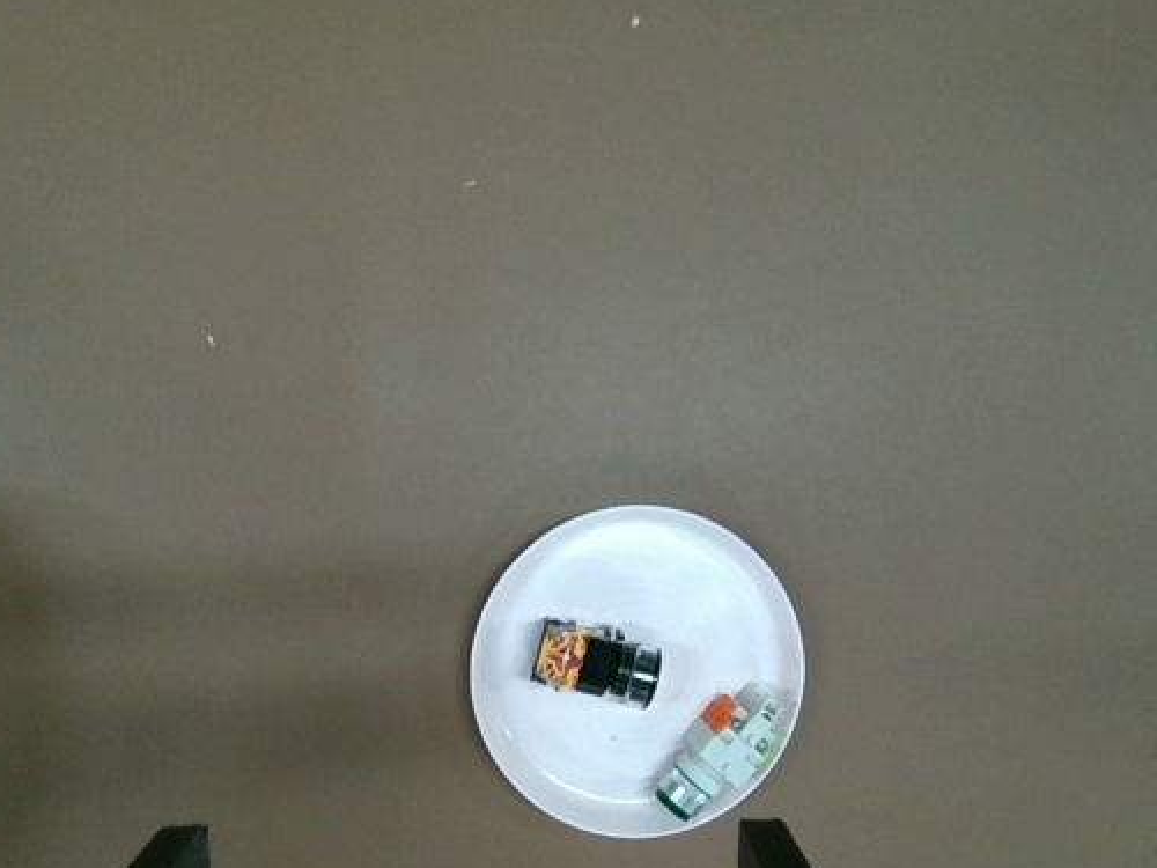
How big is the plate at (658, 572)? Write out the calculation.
Real size ≈ 18.5 cm
Edge pixels: (470, 671), (804, 671)
Size in the image = 804 - 470 = 334 px
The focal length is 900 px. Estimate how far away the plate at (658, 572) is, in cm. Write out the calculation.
Depth = focal length * real size / size in the image = 900 * 18.5 / 334 = 49.9 cm
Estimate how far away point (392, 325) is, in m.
0.495
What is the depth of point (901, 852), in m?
0.518
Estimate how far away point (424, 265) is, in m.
0.494
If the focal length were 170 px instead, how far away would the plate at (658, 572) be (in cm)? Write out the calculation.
Depth = focal length * real size / size in the image = 170 * 18.5 / 334 = 9.4 cm
